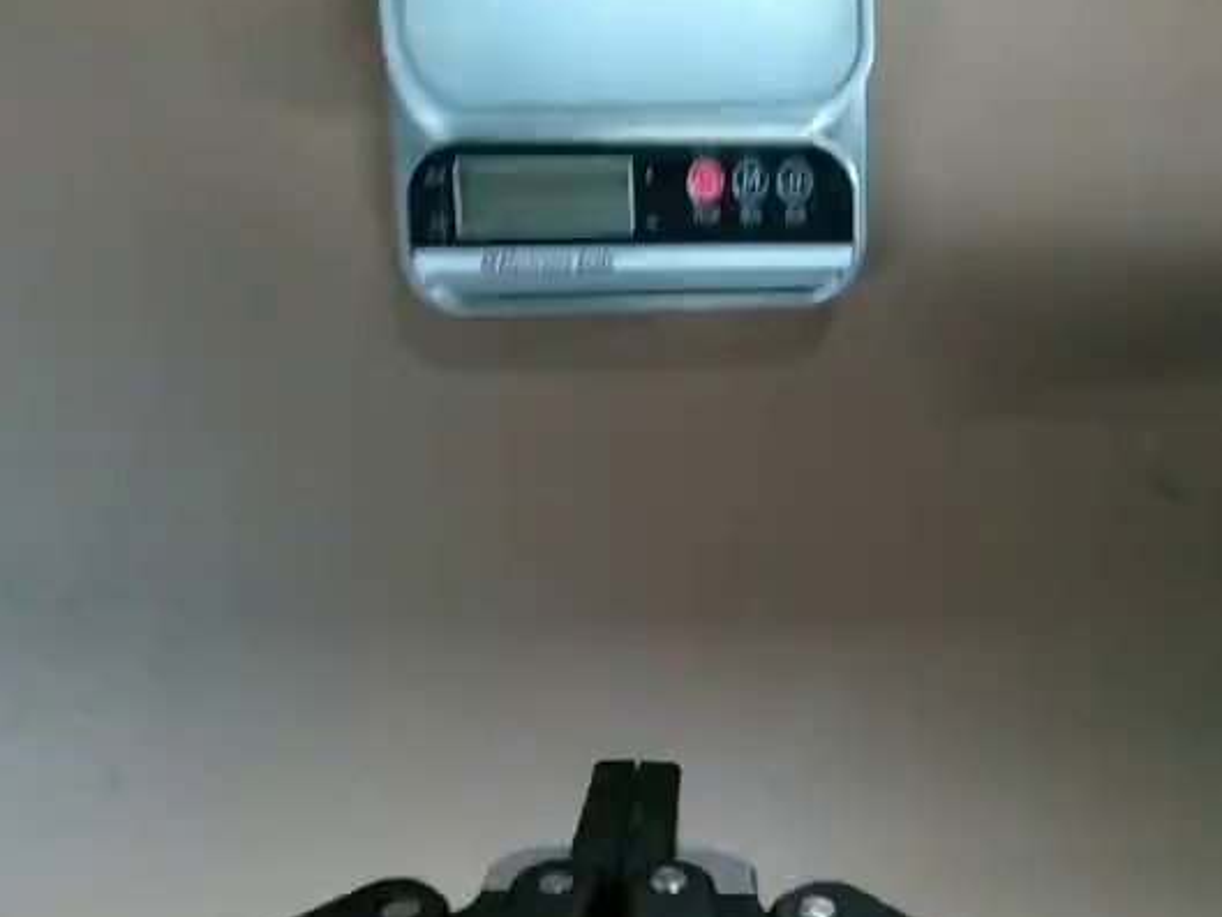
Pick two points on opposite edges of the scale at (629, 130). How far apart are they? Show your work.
Physical span ≈ 15.0 cm
Edge pixels: (393, 132), (867, 132)
Span in the image = 867 − 393 = 474 px
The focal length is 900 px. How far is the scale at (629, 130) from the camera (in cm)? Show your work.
Depth = focal length × physical span ÷ span in the image = 900 × 15.0 ÷ 474 = 28.5 cm
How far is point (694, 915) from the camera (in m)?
0.102
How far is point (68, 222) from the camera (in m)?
0.280
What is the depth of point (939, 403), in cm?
32.9
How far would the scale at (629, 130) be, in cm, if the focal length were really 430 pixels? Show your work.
Depth = focal length × physical span ÷ span in the image = 430 × 15.0 ÷ 474 = 13.6 cm
